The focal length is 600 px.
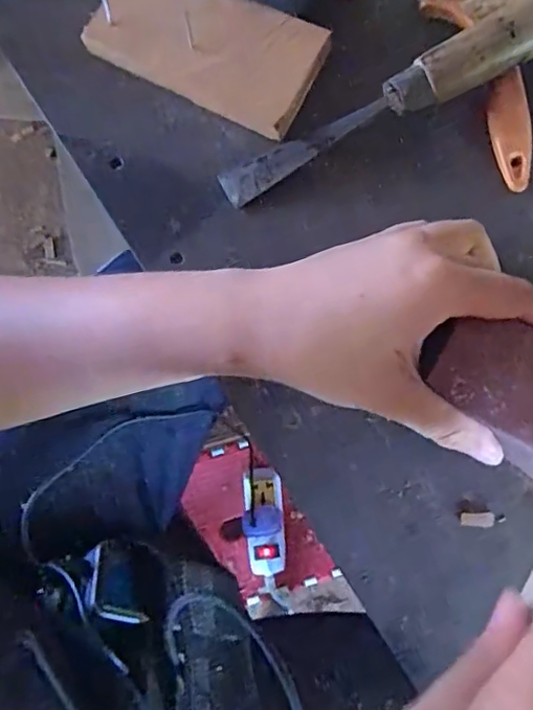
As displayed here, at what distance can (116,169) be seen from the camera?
0.35 m

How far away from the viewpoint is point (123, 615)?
0.45 m

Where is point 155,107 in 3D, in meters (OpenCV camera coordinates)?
(-0.066, -0.150, 0.353)

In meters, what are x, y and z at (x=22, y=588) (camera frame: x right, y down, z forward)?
(-0.161, 0.152, 0.443)

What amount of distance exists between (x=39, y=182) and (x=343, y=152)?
91.3 centimetres

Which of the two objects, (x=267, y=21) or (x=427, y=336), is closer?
(x=427, y=336)

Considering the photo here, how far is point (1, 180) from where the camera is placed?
113.5 centimetres

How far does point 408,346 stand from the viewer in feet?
0.87

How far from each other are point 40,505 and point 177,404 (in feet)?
0.41

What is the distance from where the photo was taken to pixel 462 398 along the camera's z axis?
267mm

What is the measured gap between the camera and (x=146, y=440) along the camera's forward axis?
51.7 centimetres

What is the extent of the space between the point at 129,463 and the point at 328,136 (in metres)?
0.32

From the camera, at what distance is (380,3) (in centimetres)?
34.8

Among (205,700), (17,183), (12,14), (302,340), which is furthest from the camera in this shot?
(17,183)

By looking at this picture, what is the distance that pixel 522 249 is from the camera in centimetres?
33.0

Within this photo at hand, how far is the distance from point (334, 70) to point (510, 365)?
211 millimetres

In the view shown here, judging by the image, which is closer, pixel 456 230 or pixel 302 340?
pixel 302 340

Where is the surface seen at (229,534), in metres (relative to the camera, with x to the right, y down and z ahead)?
(-0.045, 0.236, 0.856)

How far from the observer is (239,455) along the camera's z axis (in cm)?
86.8

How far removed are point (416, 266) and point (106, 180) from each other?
0.639 feet

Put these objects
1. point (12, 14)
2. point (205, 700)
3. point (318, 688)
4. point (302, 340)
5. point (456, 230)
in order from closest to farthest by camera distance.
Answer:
point (302, 340)
point (456, 230)
point (12, 14)
point (205, 700)
point (318, 688)

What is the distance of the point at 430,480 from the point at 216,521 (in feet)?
1.95

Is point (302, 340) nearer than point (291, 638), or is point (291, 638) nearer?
point (302, 340)
